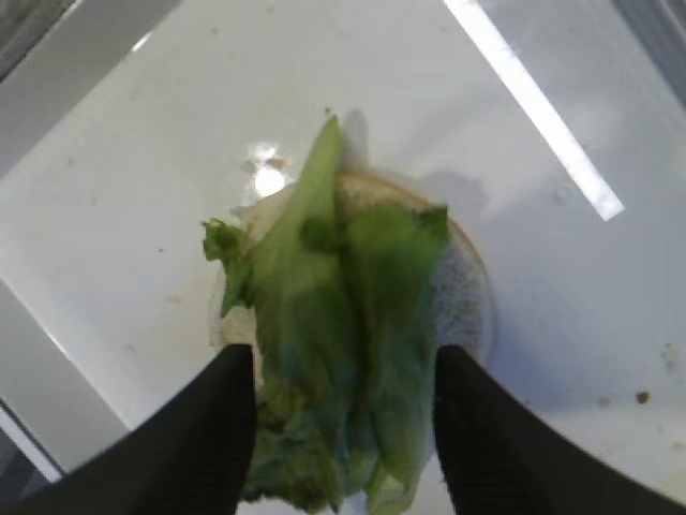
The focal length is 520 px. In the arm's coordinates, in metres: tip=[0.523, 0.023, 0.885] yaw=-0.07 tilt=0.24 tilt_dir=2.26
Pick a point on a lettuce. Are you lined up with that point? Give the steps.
Lettuce: at (343, 323)
Where the gripper would land: (351, 367)
Error right in the picture: about -0.003 m
Error up in the picture: about 0.010 m
Picture right, in the arm's axes = (cos(yaw), sin(yaw)) = (cos(-0.07), sin(-0.07)) = (0.998, -0.070)
Picture up, in the arm's axes = (-sin(yaw), cos(yaw)) = (0.070, 0.998)
Move = error right * picture right + error up * picture up = -0.003 * (0.998, -0.070) + 0.010 * (0.070, 0.998) = (-0.002, 0.010) m
Goal = tip + move = (0.523, 0.023) + (-0.002, 0.010) = (0.521, 0.033) m
Length of the move = sqrt((-0.002)^2 + 0.010^2) = 0.010 m
Lined up (within 0.02 m)? 0.010 < 0.02, so yes
